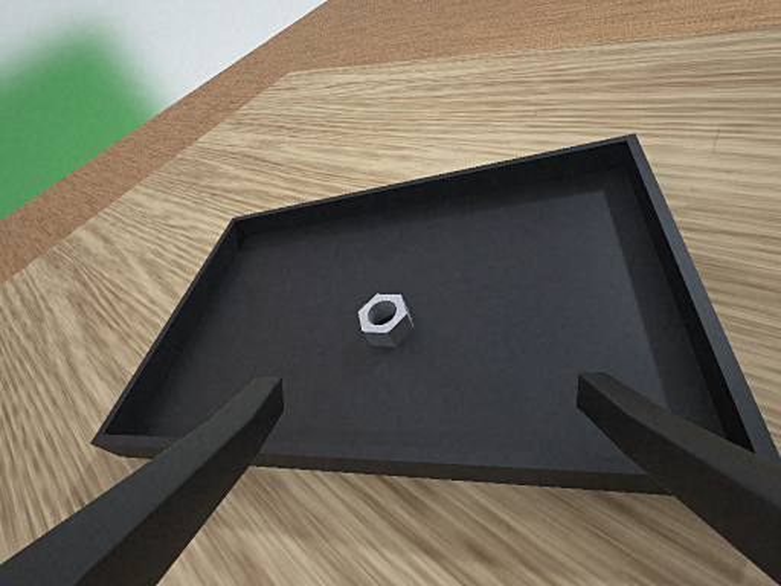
Input: How close are the fingertips to the tray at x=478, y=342, distance-wise? I need it in mm. A rough figure will do. Answer in a sentence.
Output: Distance is 85 mm.
Input: Point x=780, y=142: how far above or below the gripper axis, as the wrist camera sees it? I need it in mm. A rough figure will do. Answer in a sentence.
Output: It's 94 mm up.
Input: From this vantage point, how far off is the nut? I need it in mm. A rough figure will do. Tell me briefly.
Output: Approximately 226 mm.
Input: Which is nearer the fingertip pads, point x=192, y=385 or point x=214, y=312? Answer in a sentence.
Output: My pick is point x=192, y=385.
Input: is it lined up with the nut within 40 mm or not
(yes/no)
Output: yes
Input: quick check: point x=780, y=142 left or right of the tool tip
Tell me briefly.
Output: Right!
Input: Along the gripper's axis, how far is point x=780, y=142 ahead of the jaws? I need it in mm. A rough figure will do. Tell me briefly.
Output: 119 mm or so.
